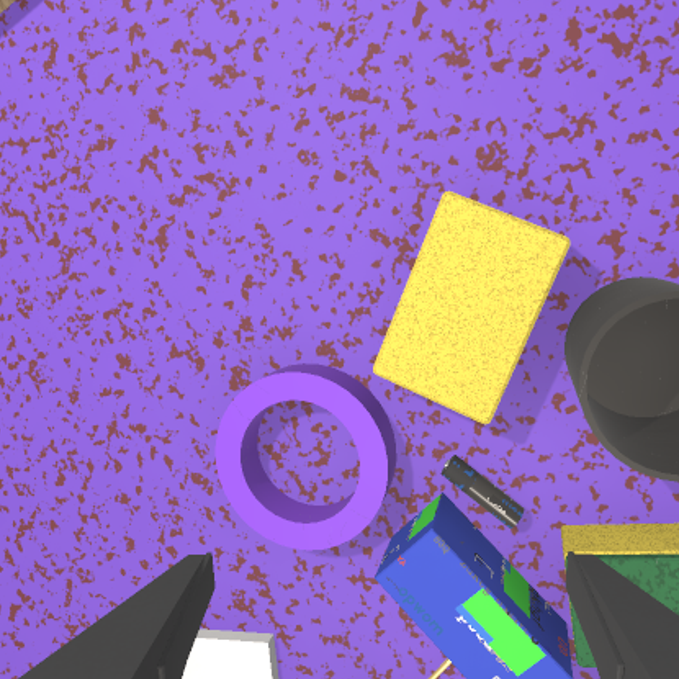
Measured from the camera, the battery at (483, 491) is 34 centimetres away.
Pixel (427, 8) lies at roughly 31 centimetres from the camera.
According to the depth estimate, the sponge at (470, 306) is 30 centimetres from the camera.
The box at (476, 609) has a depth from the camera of 32 centimetres.
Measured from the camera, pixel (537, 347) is 33 centimetres away.
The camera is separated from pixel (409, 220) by 34 centimetres.
